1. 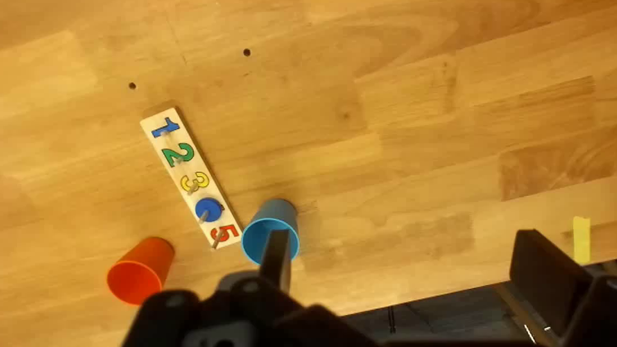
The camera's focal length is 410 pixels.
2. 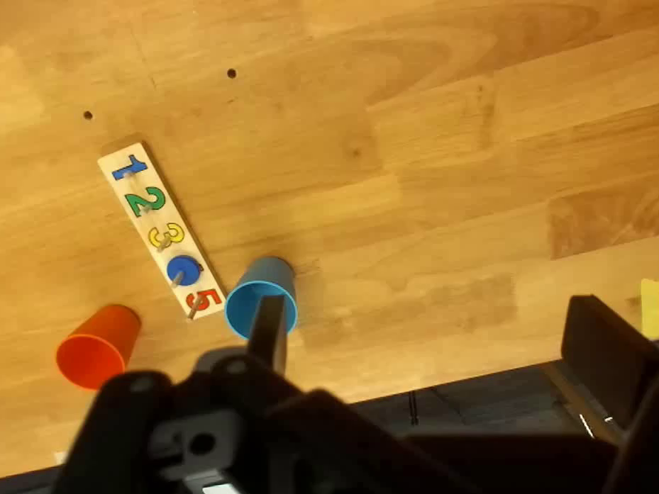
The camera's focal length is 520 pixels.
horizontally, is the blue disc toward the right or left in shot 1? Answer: left
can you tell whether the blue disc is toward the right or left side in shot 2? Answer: left
